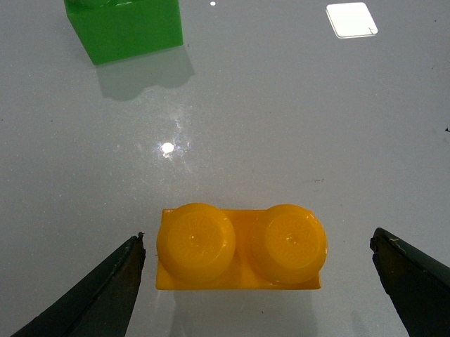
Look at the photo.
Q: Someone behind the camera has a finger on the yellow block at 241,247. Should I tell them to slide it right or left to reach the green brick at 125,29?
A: left
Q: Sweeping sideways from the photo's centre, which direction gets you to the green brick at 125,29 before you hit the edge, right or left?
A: left
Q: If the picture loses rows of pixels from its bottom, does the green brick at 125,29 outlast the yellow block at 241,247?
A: yes
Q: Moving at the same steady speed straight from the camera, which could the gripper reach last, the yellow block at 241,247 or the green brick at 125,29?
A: the green brick
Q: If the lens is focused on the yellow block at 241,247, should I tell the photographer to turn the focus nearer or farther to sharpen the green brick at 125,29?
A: farther
